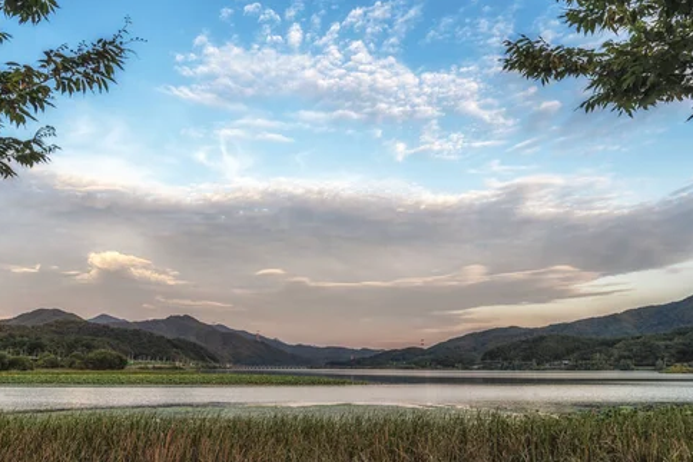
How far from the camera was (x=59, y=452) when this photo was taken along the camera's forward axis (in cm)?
732

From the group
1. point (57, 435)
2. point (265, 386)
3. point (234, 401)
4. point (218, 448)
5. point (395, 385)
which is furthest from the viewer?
point (395, 385)

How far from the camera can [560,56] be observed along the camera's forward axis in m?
10.8

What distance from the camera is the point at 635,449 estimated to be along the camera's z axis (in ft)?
25.3

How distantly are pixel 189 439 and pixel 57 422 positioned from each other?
203 inches

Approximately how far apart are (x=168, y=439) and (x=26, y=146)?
521 cm

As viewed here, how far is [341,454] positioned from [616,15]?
855cm

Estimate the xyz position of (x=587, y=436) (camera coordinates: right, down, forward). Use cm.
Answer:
(379, 325, 871)

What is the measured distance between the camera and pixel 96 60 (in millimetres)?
6941

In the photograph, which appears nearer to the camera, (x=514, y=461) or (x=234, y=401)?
(x=514, y=461)

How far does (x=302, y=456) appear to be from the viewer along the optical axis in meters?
7.30

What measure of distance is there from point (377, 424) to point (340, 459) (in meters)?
3.91

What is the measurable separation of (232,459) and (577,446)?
5.39 meters

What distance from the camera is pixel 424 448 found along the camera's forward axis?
7852 mm

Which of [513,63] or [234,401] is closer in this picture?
[513,63]

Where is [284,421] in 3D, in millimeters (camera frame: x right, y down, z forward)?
(-1298, 3915, 11051)

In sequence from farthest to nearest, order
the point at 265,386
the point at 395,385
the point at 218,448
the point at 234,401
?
the point at 395,385 → the point at 265,386 → the point at 234,401 → the point at 218,448

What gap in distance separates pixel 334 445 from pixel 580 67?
8.60m

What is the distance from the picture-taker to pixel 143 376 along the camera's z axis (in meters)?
74.7

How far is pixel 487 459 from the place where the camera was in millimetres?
7042

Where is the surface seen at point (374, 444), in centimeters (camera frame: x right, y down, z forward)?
(40, 319, 812)

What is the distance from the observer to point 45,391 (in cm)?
4493

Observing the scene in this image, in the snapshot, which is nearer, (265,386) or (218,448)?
(218,448)
